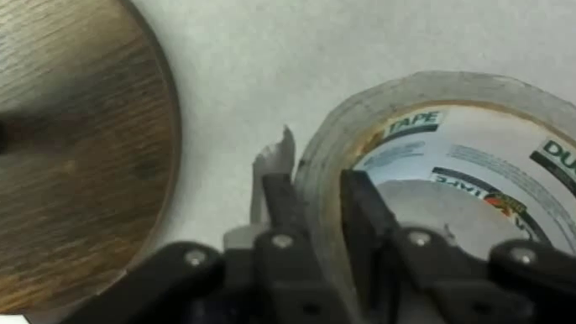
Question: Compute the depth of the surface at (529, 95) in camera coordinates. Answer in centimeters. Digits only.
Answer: 18.6

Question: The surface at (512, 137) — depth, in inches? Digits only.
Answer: 7.6

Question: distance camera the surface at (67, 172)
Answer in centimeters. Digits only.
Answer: 25.8

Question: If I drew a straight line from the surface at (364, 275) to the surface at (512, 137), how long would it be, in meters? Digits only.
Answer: 0.070

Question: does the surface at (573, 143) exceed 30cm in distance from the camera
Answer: no

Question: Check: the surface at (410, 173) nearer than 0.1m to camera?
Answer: no

